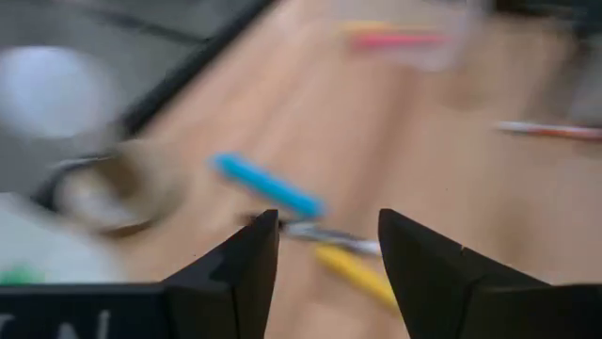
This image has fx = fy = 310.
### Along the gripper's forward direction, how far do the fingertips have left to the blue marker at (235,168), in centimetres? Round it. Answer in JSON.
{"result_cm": 18}

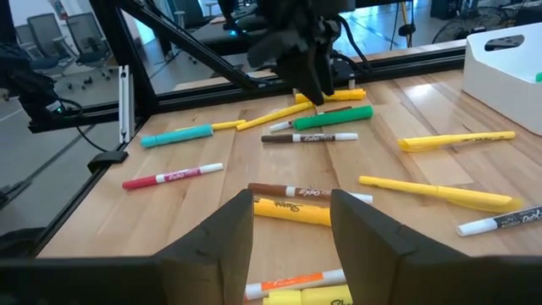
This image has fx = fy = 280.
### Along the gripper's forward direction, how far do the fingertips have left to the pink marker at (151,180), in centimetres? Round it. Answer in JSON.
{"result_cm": 23}

